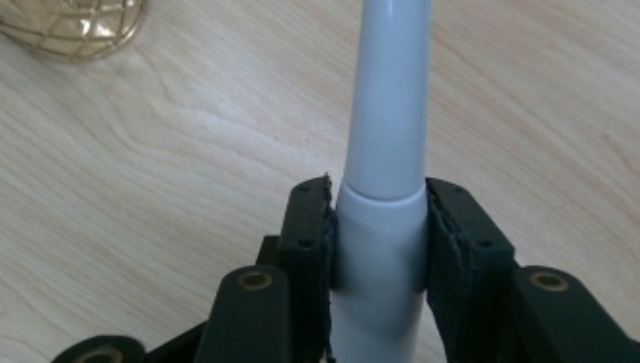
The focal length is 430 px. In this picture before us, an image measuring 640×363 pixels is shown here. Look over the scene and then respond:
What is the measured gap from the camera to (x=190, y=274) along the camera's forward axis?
0.638 ft

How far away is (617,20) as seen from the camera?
0.220 meters

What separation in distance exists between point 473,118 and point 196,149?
137mm

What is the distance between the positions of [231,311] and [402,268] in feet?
0.131

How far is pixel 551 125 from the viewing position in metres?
0.210

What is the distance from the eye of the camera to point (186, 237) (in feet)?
0.648

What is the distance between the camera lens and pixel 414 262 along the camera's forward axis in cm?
9.0

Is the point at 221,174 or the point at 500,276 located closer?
the point at 500,276

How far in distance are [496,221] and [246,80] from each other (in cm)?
14.0

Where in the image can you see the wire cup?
(51, 0)

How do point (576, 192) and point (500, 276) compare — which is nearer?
point (500, 276)

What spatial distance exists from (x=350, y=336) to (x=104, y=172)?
0.509 ft

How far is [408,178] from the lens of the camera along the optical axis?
0.084m

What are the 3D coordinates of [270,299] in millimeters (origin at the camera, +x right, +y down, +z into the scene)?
(-8, 18, 66)

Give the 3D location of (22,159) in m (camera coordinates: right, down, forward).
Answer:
(-0.138, -0.010, 0.202)

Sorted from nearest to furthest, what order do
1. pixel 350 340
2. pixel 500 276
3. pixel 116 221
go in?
pixel 500 276, pixel 350 340, pixel 116 221

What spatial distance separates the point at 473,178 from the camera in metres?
0.204

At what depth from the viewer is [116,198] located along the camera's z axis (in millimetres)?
200
